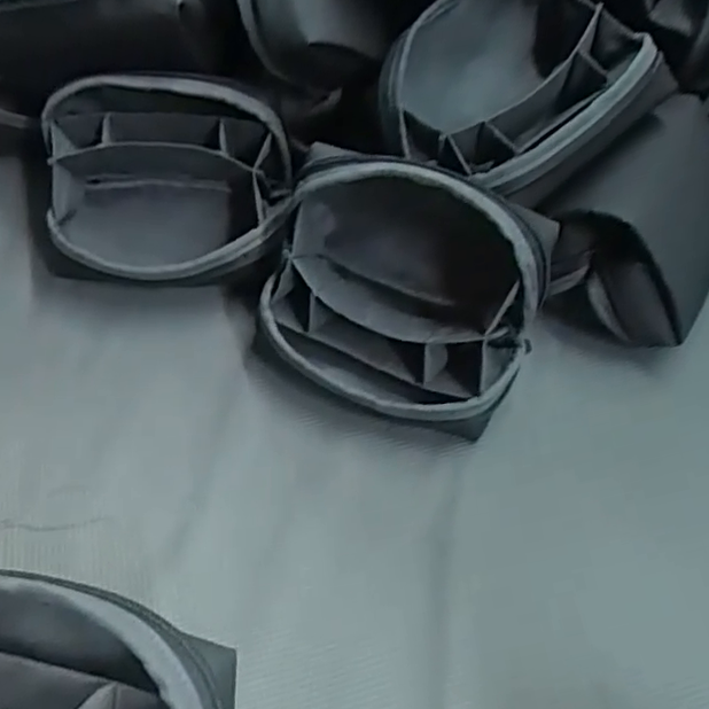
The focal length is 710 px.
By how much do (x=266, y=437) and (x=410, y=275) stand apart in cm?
14.2

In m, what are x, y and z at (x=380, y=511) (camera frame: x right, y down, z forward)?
(0.014, 0.087, 0.399)

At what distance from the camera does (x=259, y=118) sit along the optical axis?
1.602 feet

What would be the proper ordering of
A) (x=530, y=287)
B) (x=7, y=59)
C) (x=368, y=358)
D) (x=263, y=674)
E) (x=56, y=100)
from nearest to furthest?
1. (x=263, y=674)
2. (x=530, y=287)
3. (x=368, y=358)
4. (x=56, y=100)
5. (x=7, y=59)

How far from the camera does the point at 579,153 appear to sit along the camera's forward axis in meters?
0.448

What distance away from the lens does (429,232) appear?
47.3 centimetres

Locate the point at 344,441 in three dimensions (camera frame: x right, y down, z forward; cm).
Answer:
(-0.6, 5.3, 43.8)

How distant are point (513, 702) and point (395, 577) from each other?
0.082 m

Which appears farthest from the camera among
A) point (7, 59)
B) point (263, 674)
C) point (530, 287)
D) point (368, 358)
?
point (7, 59)

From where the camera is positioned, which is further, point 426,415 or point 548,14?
point 548,14

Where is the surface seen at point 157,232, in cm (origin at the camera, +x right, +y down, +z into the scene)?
(-14.6, -9.1, 53.2)

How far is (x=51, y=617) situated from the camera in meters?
0.276

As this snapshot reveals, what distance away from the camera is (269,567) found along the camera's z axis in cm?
38.2

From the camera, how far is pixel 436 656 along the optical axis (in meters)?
0.356

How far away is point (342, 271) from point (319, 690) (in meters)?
0.257

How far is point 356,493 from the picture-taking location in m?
0.409

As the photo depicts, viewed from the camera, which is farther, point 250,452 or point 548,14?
point 548,14

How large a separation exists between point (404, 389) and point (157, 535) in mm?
164

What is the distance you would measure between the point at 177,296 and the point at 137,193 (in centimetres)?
8.4

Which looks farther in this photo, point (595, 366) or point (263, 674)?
point (595, 366)

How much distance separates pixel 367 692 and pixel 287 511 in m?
0.104

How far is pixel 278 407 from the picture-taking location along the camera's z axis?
1.489 feet

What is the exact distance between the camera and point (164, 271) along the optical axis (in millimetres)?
477
